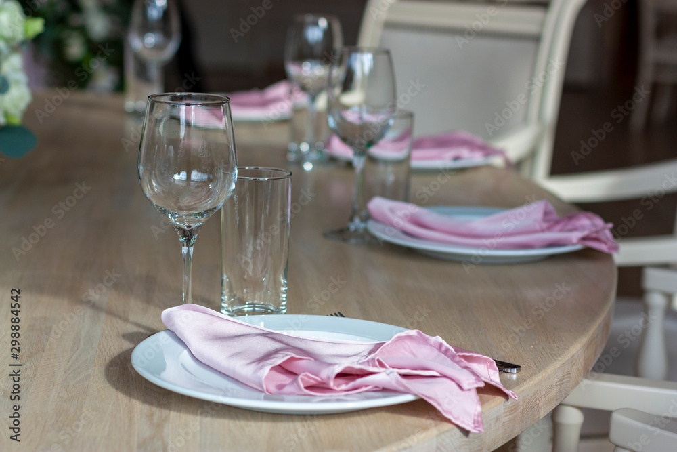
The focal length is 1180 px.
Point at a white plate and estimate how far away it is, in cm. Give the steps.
Location: (231, 392)
Opposite edges: (135, 367), (416, 396)
Size in the image = √((416 - 135)² + (396 - 367)²) = 282 px
Real size ≈ 23.4 cm
Depth = focal length · real size / size in the image = 1180 · 23.4 / 282 = 97.9 cm
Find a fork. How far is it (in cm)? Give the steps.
Location: (499, 364)
Opposite edges: (328, 314), (520, 369)
Size in the image = √((520 - 328)² + (369 - 314)²) = 200 px
Real size ≈ 17.6 cm
Depth = focal length · real size / size in the image = 1180 · 17.6 / 200 = 103.8 cm
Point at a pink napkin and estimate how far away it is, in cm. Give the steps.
Location: (338, 364)
Opposite edges: (164, 323), (514, 394)
Size in the image = √((514 - 164)² + (394 - 323)²) = 357 px
Real size ≈ 29.7 cm
Depth = focal length · real size / size in the image = 1180 · 29.7 / 357 = 98.2 cm
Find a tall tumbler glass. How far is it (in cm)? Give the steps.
Location: (256, 242)
Opposite edges: (250, 314), (262, 168)
Size in the image = √((262 - 250)² + (314 - 168)²) = 146 px
Real size ≈ 14.5 cm
Depth = focal length · real size / size in the image = 1180 · 14.5 / 146 = 117.2 cm
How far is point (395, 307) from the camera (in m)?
1.21
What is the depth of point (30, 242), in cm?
139.8
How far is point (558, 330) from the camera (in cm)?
115.5
